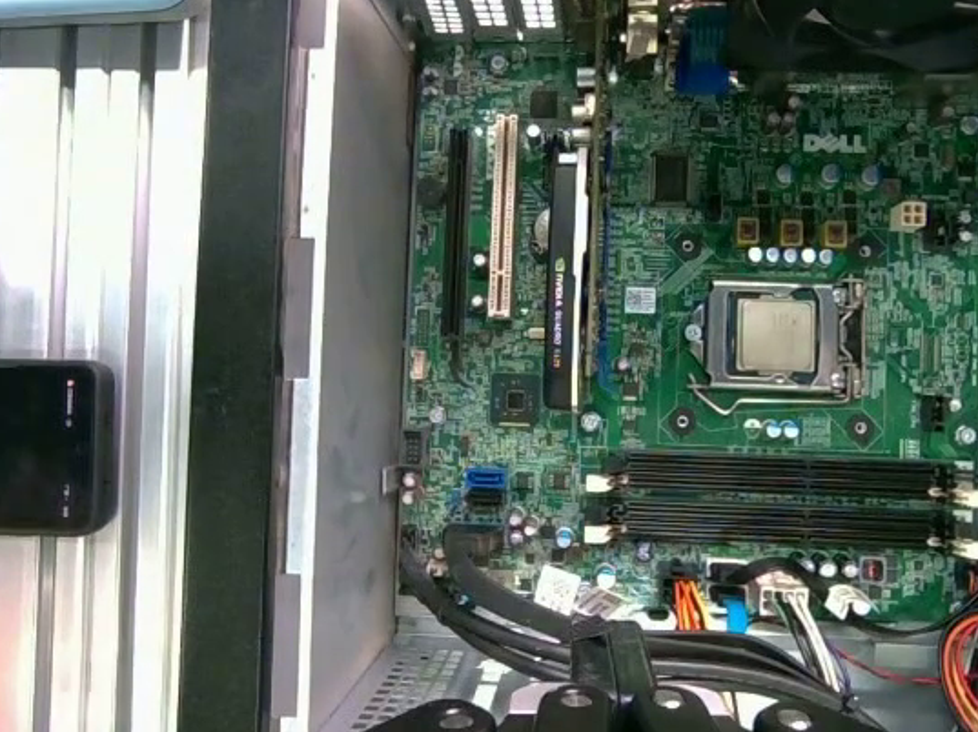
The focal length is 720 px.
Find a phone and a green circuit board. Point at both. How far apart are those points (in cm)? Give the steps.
Phone: pixel (46, 410), depth: about 32.7 cm
Green circuit board: pixel (916, 141), depth: about 30.6 cm
Gap in the image plane: about 40.6 cm
Depth gap = 32.7 - 30.6 = 2.1 cm
Straight-line distance = sqrt(gap in the image plane^2 + depth gap^2) = sqrt(40.6^2 + 2.1^2) = 40.7 cm
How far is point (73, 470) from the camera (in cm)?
32.6
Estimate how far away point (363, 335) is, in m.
0.270
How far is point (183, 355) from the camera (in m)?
0.340
